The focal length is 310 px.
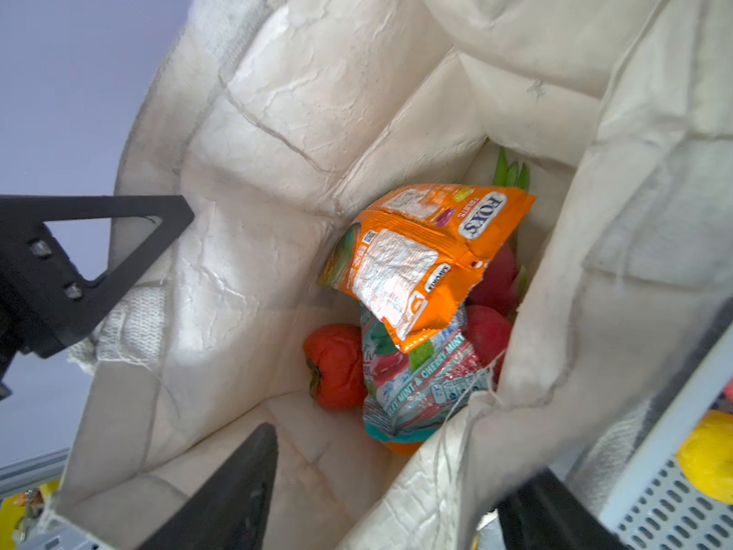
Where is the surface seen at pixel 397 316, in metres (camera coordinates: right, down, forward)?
(0.022, 0.026, 0.207)

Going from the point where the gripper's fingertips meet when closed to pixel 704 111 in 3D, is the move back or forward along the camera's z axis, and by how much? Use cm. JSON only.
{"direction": "back", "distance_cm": 2.7}

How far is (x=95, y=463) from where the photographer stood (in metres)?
0.171

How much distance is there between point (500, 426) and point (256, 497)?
6.7cm

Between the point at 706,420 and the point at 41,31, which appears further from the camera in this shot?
the point at 41,31

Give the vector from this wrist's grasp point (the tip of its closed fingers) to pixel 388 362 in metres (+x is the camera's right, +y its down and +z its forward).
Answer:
(0.014, 0.015, 0.142)

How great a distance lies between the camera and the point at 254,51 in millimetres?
153

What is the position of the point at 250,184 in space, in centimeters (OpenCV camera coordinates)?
(-7.8, -5.8, 21.3)

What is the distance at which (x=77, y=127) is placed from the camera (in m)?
0.405

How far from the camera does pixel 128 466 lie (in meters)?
0.184

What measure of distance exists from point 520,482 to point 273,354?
9.13 inches

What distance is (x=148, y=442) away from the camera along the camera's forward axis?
0.630 feet

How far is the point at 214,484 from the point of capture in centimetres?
7.1

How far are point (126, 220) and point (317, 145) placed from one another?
0.386ft

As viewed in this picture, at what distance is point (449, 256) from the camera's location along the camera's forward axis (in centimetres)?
19.9

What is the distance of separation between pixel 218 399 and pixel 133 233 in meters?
0.120

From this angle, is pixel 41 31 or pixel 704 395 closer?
pixel 704 395

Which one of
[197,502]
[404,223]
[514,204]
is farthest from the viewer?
[404,223]

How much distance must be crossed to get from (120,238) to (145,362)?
0.068 m

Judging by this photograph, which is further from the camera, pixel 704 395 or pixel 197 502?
pixel 704 395

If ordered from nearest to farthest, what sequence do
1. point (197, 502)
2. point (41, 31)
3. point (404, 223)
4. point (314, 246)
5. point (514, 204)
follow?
point (197, 502) → point (514, 204) → point (404, 223) → point (314, 246) → point (41, 31)

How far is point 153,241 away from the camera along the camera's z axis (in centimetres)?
17.2

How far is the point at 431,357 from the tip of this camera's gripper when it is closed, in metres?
0.126

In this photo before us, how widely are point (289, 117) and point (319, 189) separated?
0.064 meters

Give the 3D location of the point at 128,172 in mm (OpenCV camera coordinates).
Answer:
(-125, -51, 169)

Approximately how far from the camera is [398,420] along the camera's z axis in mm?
226

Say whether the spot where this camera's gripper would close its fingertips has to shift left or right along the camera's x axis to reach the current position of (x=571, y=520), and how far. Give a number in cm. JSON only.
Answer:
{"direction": "right", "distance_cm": 3.6}
